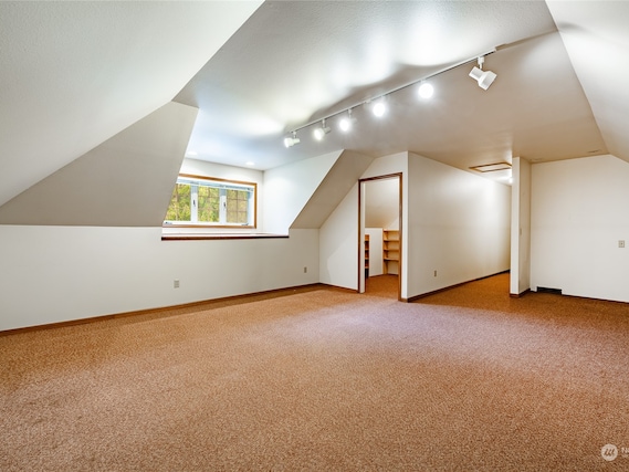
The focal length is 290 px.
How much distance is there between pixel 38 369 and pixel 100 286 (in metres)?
1.43

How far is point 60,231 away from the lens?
3.49 metres

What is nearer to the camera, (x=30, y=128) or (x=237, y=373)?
(x=30, y=128)

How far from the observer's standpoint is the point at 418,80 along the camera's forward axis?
2.30 meters

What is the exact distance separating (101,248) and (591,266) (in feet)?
23.8

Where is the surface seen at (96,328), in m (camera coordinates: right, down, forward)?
(-2.43, 1.04, 3.39)

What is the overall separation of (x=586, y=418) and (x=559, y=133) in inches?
130

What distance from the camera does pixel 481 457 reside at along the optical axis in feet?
4.54

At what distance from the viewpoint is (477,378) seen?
2.11 meters

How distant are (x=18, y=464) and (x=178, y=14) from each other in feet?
7.23

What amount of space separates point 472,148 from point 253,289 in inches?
163

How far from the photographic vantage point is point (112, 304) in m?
3.77

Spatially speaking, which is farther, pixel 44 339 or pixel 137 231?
pixel 137 231

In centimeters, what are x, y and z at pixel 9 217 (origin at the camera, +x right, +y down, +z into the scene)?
(-315, -20, 318)

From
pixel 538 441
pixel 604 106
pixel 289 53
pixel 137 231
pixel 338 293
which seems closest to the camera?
pixel 538 441

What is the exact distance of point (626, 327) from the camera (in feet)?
10.3

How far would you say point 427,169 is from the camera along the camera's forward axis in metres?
4.78

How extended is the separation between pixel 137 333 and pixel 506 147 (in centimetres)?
532

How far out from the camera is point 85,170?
10.4 feet

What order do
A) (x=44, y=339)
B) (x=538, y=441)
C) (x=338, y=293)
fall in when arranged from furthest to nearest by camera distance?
(x=338, y=293), (x=44, y=339), (x=538, y=441)

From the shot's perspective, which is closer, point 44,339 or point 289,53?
point 289,53

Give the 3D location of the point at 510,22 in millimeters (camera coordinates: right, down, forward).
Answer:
(1145, -1245, 1628)

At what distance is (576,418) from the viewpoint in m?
1.64
